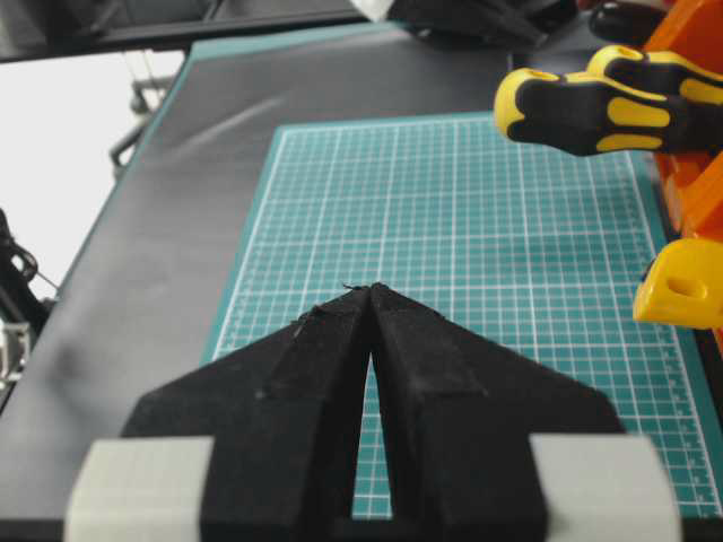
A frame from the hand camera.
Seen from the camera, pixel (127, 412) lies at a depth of 17.3 inches.
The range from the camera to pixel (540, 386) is 3.3 inches.
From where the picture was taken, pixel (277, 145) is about 24.1 inches away.
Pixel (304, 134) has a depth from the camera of 24.2 inches.
